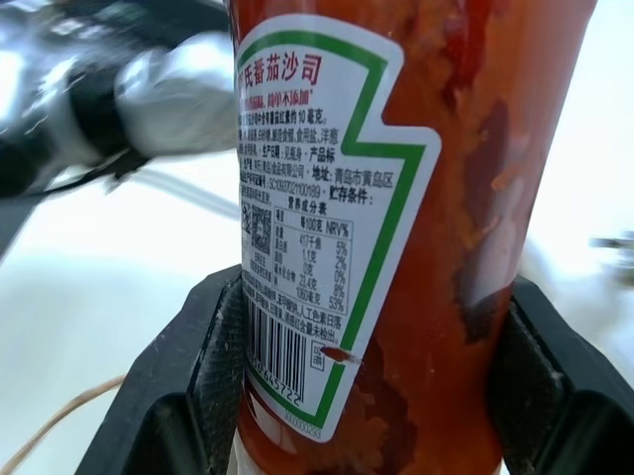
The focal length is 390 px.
Guess how far point [425, 410] is from the lens. Answer in millimeters.
=> About 67 millimeters
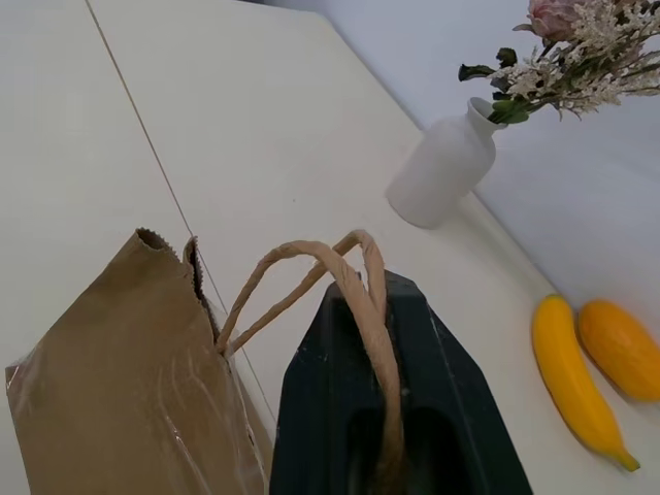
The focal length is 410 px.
Guess how far point [93, 23] is from the lens. Answer in millimeters.
=> About 459 millimeters
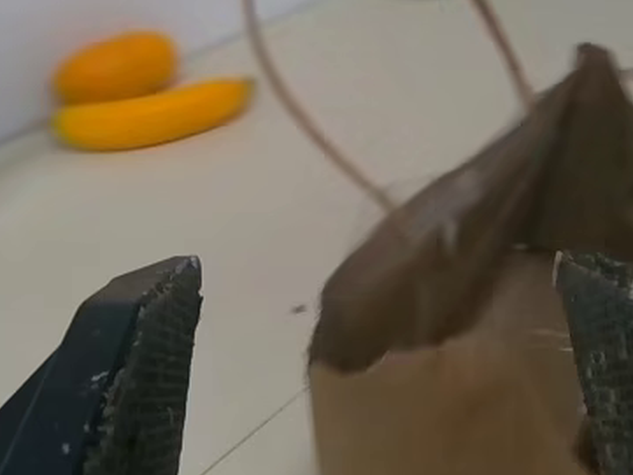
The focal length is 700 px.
Guess how far point [72, 421] is from the lens. Answer in millimeters.
=> About 64 millimeters
